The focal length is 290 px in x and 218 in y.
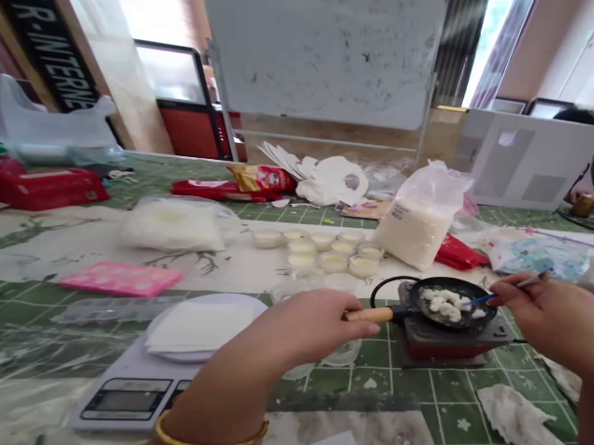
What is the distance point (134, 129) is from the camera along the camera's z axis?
286.4cm

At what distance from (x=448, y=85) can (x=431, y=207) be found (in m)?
2.247

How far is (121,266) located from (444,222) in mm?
540

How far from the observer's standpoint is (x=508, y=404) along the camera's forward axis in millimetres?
236

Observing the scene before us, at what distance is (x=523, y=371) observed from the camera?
10.77 inches

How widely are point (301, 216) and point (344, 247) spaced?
24.5cm

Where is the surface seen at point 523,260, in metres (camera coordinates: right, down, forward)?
(0.414, 0.086, 0.448)

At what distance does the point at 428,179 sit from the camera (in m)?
0.473

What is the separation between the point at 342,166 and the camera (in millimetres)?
988

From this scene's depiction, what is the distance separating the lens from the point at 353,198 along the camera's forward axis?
34.09 inches

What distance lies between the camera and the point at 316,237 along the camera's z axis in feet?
1.960

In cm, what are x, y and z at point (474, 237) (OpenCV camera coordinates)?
(42.2, 3.9, 63.1)

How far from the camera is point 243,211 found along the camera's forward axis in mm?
804

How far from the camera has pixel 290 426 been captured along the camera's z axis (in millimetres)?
262

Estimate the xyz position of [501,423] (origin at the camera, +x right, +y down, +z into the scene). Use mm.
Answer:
(202, 277, 219)
